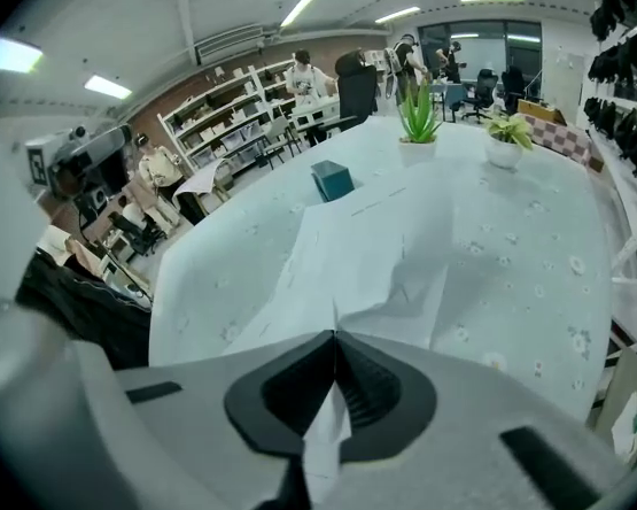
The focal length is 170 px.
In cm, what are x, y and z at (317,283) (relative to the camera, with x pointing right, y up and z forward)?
(-0.1, -2.5, 14.9)

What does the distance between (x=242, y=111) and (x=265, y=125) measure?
596 mm

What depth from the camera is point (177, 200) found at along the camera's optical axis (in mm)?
1550

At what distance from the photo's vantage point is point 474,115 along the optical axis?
203.4 cm

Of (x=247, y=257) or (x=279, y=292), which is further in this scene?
(x=247, y=257)

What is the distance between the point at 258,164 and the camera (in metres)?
3.477

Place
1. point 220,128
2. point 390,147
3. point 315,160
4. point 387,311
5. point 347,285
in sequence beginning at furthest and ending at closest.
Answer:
point 220,128
point 315,160
point 390,147
point 347,285
point 387,311

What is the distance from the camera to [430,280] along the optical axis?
126 mm

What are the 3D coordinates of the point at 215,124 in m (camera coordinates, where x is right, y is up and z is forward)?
(-2.349, 2.816, 2.959)

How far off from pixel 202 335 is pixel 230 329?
0.045 meters

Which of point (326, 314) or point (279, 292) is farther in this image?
point (279, 292)

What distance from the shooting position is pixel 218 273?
0.231 meters

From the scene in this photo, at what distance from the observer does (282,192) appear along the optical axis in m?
0.319

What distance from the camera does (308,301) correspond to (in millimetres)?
142

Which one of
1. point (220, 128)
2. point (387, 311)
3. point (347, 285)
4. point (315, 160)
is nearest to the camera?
point (387, 311)

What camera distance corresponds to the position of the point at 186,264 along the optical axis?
0.288 metres

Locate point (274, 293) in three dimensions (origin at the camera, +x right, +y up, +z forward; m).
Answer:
(-0.045, -0.040, 0.175)

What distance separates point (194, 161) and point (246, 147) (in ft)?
3.866

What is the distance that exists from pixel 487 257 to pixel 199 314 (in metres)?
0.323

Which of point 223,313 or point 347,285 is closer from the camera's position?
point 347,285

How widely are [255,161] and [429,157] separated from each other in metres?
4.226

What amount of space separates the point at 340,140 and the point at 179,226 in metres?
3.778

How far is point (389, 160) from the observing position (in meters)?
0.268
